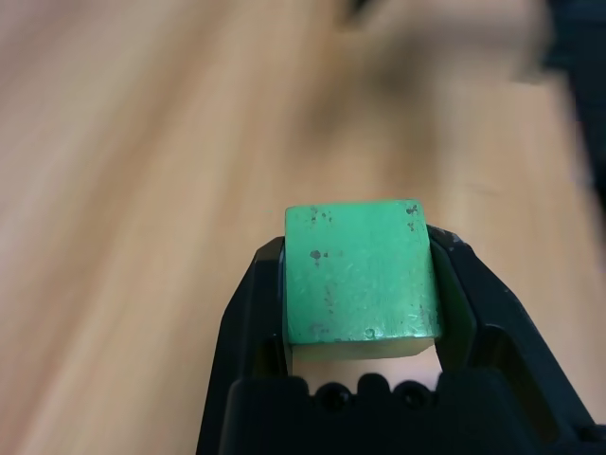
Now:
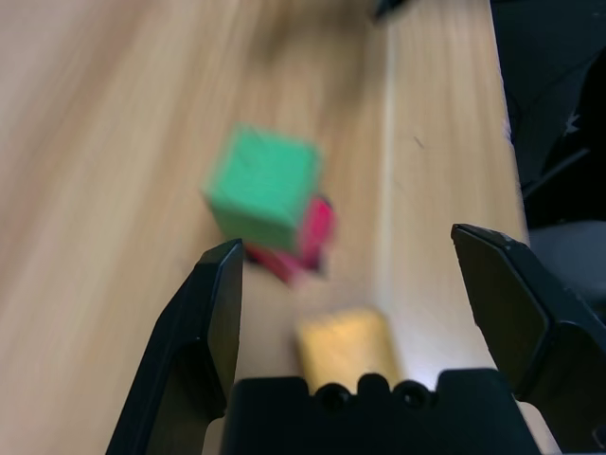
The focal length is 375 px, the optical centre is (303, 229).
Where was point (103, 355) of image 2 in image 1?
[163, 425]
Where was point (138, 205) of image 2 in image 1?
[197, 259]
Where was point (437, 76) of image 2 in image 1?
[498, 125]
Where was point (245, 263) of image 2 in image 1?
hidden
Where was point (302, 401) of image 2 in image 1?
on the gripper
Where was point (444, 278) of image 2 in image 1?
hidden
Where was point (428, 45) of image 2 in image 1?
[485, 94]
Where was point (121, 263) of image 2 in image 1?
[181, 322]
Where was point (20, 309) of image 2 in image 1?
[79, 370]
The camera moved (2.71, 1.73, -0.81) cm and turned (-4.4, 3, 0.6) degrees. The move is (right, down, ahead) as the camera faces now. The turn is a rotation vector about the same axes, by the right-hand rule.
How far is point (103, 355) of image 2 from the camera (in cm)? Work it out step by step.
Match in image 1: (163, 425)
Lens distortion: small
Without the rotation = (163, 425) rotated by (4.4, -3, -0.6) degrees = (148, 395)
Shift in x = 148 − 103 = 45 px
Pixels from centre = 148 − 303 = -155 px
Depth = (focal length × move right − pixels from centre × move ahead) / shift = (375 × 2.71 − (-155) × (-0.81)) / 45 = (1016.25 − 125.55) / 45 = 890.7 / 45 = 19.8 cm
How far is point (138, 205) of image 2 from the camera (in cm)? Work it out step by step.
Match in image 1: (197, 259)
Lens distortion: small
Without the rotation = (197, 259) rotated by (4.4, -3, -0.6) degrees = (176, 232)
Shift in x = 176 − 138 = 38 px
Pixels from centre = 176 − 303 = -127 px
Depth = (focal length × move right − pixels from centre × move ahead) / shift = (375 × 2.71 − (-127) × (-0.81)) / 38 = (1016.25 − 102.87) / 38 = 913.38 / 38 = 24.0 cm
